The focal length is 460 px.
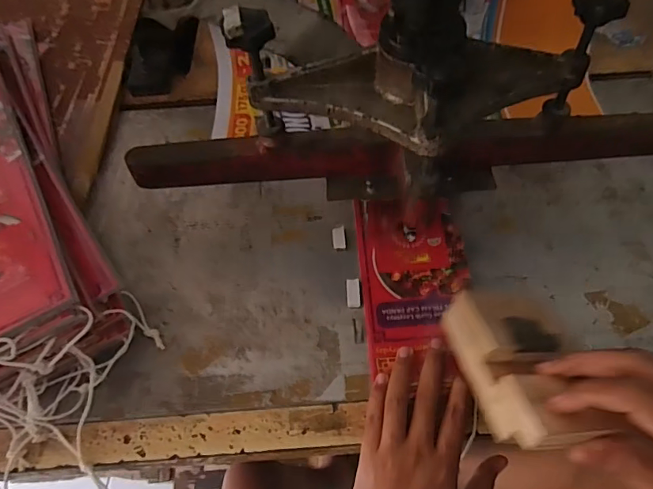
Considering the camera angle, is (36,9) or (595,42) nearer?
(595,42)

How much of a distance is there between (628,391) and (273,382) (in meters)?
0.265

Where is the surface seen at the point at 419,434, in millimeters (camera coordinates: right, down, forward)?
(72, 147, 338)

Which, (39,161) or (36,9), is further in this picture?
(36,9)

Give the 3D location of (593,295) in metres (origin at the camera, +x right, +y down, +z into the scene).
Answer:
(0.252, 0.049, 0.416)

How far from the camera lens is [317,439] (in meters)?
0.365

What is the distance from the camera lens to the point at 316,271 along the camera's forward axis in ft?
1.499

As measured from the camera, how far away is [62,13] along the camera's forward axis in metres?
0.765

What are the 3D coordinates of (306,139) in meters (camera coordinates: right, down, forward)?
(-0.015, -0.087, 0.408)

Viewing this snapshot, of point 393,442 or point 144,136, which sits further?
point 144,136

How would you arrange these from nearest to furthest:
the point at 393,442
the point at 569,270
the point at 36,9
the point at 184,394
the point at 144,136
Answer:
the point at 393,442 → the point at 184,394 → the point at 569,270 → the point at 144,136 → the point at 36,9

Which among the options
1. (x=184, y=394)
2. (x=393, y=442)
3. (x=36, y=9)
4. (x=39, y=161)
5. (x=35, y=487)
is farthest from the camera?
(x=35, y=487)

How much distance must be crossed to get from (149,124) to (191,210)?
162 mm

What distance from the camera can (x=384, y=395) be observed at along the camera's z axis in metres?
0.363

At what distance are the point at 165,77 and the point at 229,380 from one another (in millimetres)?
444

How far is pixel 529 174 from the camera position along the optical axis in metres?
0.523

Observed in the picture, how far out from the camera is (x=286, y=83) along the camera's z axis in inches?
14.57

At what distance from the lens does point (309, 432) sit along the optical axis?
36.8cm

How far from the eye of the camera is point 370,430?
35.3 centimetres

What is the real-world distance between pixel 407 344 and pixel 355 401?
68 mm

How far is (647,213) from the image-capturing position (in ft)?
1.545

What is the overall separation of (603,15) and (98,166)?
0.514m

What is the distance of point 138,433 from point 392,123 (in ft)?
1.047
